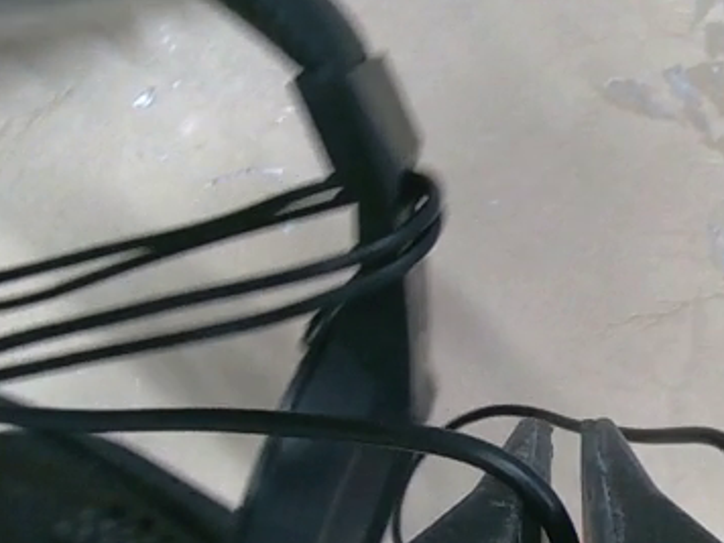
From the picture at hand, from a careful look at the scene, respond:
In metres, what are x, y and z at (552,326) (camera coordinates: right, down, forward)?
(0.079, 0.023, 0.363)

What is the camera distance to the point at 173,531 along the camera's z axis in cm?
23.9

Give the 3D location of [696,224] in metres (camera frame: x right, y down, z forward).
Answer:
(0.143, -0.021, 0.364)

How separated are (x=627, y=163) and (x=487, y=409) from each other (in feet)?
0.39

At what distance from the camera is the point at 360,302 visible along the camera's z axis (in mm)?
176

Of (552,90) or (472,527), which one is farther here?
(552,90)

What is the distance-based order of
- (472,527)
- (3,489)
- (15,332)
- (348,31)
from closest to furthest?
(472,527)
(348,31)
(3,489)
(15,332)

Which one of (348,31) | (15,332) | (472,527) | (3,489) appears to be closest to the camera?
(472,527)

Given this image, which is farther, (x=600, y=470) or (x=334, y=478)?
(x=334, y=478)

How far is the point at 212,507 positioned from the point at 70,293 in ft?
0.49

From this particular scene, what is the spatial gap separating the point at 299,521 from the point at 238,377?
189 millimetres

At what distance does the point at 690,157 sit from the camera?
366mm

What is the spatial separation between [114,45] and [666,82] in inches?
8.67

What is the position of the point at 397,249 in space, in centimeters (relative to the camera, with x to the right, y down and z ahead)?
(0.7, -0.4, 17.1)

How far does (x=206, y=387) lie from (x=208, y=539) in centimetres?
12.9

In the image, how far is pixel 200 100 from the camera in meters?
0.37

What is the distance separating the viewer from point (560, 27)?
371mm

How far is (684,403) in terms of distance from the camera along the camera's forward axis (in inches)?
14.12

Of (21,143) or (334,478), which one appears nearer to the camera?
(334,478)

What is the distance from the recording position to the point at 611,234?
365mm

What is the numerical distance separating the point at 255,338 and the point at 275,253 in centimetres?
3.5

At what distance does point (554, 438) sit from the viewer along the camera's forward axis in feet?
1.18

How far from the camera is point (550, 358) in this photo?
36.2 cm
